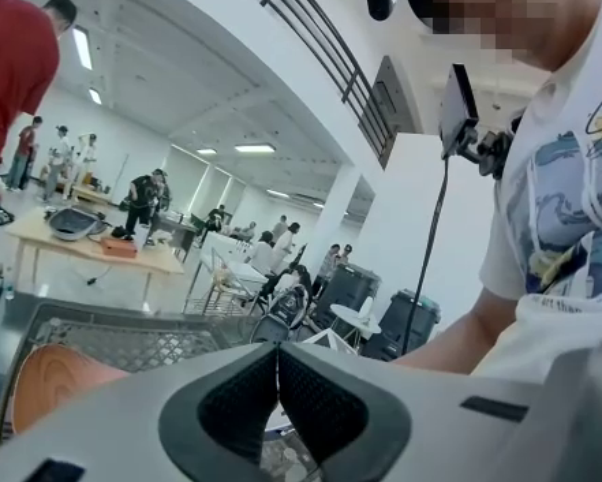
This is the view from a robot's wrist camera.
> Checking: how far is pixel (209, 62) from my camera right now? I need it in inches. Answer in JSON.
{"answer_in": 73.6}
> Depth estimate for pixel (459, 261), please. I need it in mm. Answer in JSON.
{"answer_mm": 2652}
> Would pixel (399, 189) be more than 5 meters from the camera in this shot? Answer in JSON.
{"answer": false}
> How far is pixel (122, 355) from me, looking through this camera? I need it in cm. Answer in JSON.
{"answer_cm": 38.4}
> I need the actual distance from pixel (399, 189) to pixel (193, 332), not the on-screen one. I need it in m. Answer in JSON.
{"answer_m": 3.645}
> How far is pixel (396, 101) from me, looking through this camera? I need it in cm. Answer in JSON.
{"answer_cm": 478.6}
